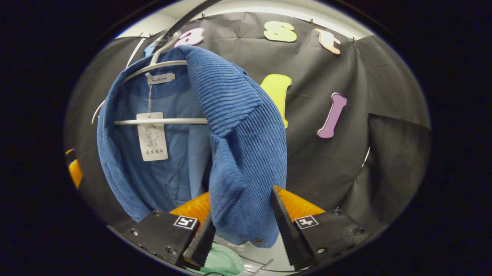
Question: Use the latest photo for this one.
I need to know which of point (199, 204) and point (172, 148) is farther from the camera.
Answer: point (172, 148)

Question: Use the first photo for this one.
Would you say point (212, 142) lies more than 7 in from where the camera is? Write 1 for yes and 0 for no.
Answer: 0

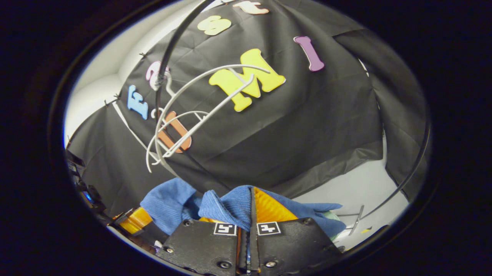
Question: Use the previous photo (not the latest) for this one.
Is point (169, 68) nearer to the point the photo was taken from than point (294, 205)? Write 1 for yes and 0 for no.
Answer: 0

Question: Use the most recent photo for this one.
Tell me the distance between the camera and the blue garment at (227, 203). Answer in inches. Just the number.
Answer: 4.1

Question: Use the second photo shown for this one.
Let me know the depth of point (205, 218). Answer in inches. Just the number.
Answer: 3.2

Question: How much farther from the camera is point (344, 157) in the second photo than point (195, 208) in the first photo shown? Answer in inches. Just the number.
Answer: 32.5

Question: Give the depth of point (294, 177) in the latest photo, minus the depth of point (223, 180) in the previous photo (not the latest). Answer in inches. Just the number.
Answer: 39.1

